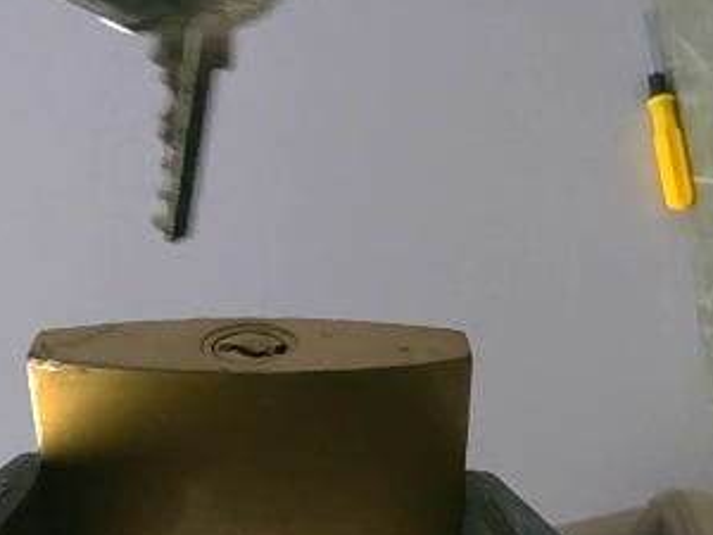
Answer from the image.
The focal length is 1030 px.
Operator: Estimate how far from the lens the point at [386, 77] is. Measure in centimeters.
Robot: That's 75.2 cm.
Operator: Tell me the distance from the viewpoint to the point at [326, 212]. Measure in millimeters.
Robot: It's about 730 mm away.
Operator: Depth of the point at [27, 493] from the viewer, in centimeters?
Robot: Depth: 12.1 cm.
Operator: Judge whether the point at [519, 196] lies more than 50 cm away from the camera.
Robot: Yes
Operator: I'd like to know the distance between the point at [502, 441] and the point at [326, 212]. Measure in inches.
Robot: They're about 8.0 in apart.
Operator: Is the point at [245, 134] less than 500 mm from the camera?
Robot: No
